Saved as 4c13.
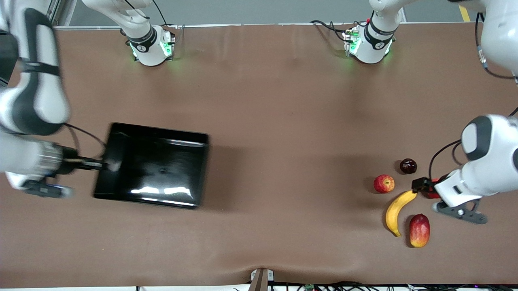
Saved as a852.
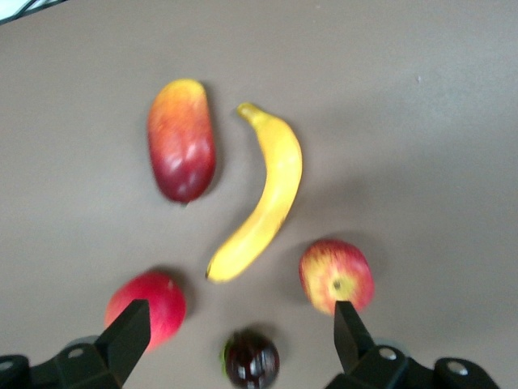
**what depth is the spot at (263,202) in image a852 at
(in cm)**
31.4cm

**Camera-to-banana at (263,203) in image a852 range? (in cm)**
31.3cm

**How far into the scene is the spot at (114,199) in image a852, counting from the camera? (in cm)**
35.3cm

